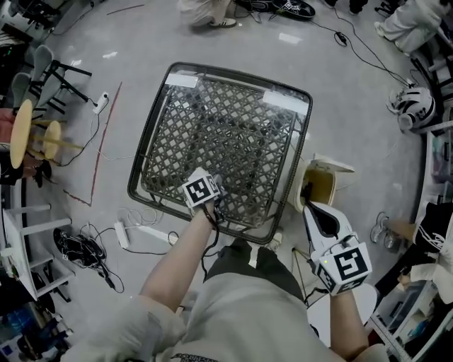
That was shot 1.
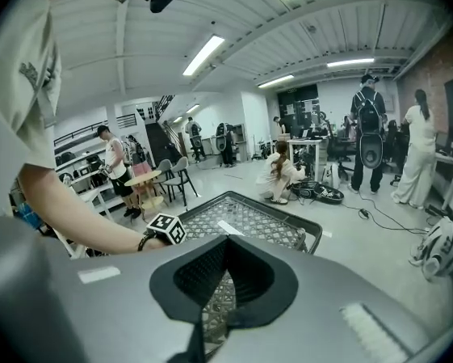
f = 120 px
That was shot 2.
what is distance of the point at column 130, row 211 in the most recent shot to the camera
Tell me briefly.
7.2 feet or so.

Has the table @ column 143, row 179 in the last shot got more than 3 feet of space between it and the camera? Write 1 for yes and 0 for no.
1

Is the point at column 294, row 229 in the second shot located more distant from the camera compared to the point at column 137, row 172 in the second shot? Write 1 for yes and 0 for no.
0

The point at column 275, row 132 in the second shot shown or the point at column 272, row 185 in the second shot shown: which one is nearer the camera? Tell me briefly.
The point at column 272, row 185 in the second shot shown, I think.

